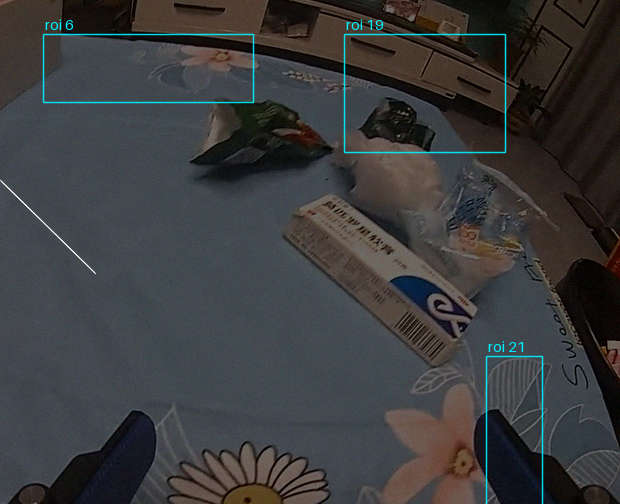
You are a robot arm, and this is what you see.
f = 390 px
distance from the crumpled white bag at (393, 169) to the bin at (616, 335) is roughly 0.412 m
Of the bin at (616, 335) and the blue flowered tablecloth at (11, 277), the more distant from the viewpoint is the bin.
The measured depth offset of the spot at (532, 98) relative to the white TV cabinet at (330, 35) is 0.488 m.
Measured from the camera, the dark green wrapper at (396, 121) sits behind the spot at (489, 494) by 0.193 m.
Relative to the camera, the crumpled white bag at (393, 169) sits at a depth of 0.279 m.
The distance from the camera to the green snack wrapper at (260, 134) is 0.276 m.
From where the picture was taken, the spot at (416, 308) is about 0.227 m away.
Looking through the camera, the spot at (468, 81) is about 1.879 m away.
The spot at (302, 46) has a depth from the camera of 1.696 m.
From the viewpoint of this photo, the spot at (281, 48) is 1.731 m away.
